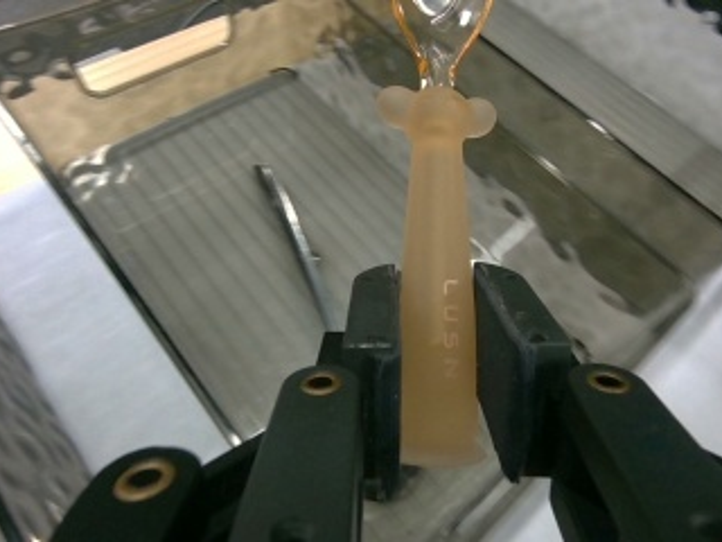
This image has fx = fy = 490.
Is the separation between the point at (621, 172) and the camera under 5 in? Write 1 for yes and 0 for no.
0
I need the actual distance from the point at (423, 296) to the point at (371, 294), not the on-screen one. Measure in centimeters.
around 0.9 cm
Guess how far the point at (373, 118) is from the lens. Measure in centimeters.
around 29.8 cm
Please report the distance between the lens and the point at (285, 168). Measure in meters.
around 0.279 m
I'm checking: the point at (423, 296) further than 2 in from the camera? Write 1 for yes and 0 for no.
1
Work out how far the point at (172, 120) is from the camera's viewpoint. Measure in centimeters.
around 29.1 cm
